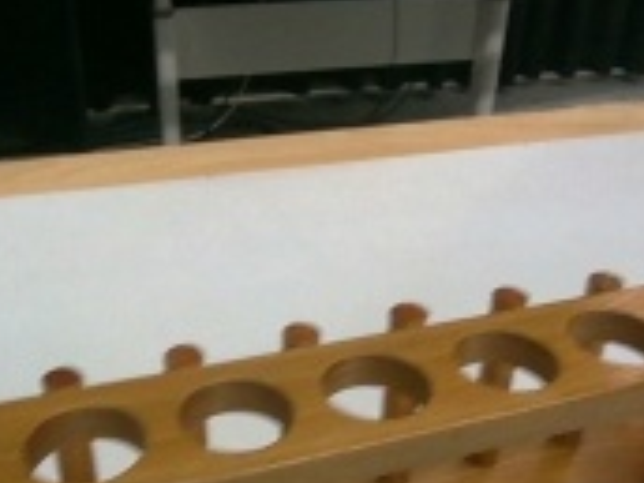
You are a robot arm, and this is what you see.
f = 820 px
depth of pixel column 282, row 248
approx. 39.1 centimetres
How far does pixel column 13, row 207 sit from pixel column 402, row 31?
approx. 156.0 centimetres
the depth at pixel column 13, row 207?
approx. 41.9 centimetres
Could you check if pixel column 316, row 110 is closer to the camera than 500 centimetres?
yep
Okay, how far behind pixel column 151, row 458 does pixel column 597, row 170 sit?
approx. 34.1 centimetres
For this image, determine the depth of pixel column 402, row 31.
approx. 187.6 centimetres
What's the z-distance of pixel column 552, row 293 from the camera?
approx. 36.8 centimetres
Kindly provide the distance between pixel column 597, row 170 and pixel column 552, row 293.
approx. 14.8 centimetres
